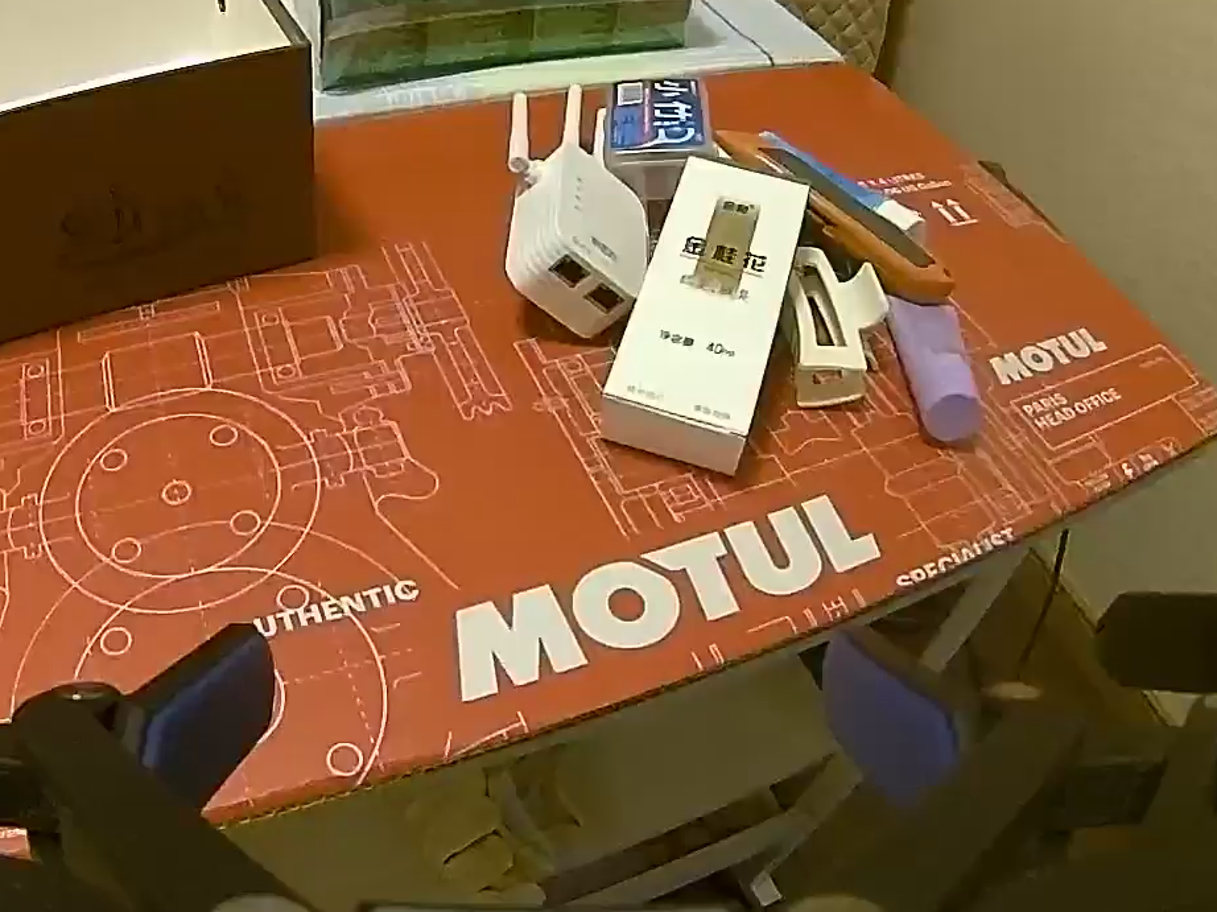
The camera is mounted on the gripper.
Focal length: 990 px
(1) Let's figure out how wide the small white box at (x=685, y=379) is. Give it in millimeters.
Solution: 59
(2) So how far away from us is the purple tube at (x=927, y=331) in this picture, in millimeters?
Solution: 449
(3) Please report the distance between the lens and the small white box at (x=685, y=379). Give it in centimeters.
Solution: 38.4
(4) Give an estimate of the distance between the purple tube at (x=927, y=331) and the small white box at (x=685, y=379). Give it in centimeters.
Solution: 14.5
